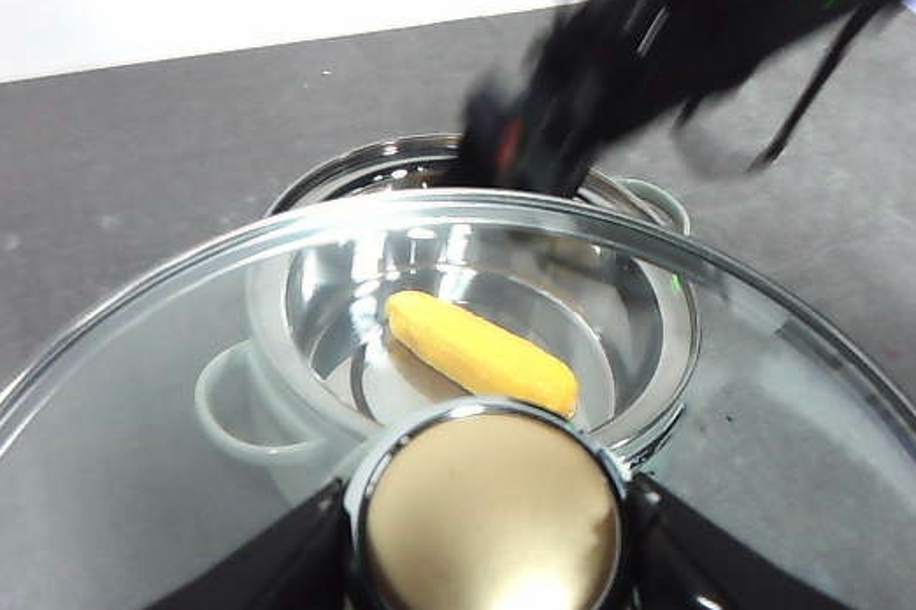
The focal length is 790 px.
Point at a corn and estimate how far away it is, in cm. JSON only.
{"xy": [481, 351], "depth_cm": 43.0}
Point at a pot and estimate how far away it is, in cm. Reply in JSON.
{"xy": [292, 384], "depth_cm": 35.7}
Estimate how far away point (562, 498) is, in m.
0.12
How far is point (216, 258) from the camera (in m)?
0.21
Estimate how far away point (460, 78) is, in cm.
77.3
